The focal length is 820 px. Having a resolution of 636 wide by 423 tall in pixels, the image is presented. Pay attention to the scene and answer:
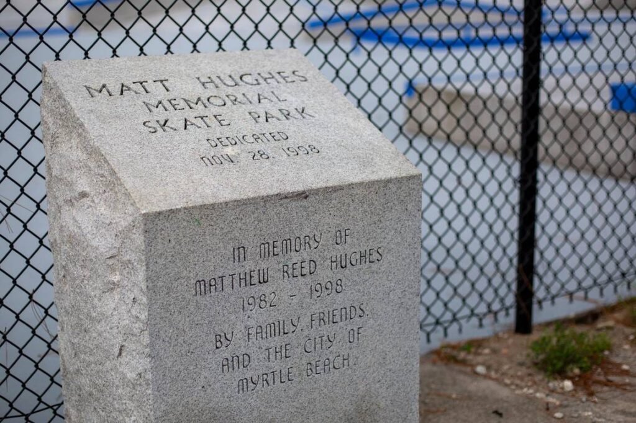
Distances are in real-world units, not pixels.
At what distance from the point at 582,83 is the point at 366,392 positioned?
6.80 meters

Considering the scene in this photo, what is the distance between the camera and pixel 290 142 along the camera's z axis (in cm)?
267

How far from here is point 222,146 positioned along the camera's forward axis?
255cm

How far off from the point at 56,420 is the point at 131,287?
55.0 inches

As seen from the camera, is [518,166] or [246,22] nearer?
[518,166]

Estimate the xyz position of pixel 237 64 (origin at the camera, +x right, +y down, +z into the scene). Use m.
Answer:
(-0.29, -0.53, 2.97)

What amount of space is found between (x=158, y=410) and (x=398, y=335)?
0.86 m

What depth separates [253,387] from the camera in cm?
255

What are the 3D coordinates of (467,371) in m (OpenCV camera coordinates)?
(0.72, 0.76, 3.91)

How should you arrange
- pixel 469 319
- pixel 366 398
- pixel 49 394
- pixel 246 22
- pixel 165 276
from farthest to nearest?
1. pixel 246 22
2. pixel 469 319
3. pixel 49 394
4. pixel 366 398
5. pixel 165 276

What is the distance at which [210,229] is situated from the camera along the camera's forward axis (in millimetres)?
2348

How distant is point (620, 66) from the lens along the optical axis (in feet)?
33.4

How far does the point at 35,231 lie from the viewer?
5.66 m

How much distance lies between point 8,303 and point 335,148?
2.61m

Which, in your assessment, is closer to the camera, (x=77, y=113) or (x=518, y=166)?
(x=77, y=113)

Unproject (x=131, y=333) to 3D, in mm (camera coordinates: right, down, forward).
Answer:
(-540, 356, 2371)

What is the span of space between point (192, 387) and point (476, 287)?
2894 millimetres

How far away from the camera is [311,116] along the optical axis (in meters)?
2.82

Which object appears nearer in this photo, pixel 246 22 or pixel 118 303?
pixel 118 303

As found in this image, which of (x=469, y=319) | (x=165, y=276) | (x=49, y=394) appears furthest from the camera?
(x=469, y=319)

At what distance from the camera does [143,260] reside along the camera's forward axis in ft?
7.41

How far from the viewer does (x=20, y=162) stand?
280 inches

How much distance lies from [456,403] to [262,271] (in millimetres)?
1490
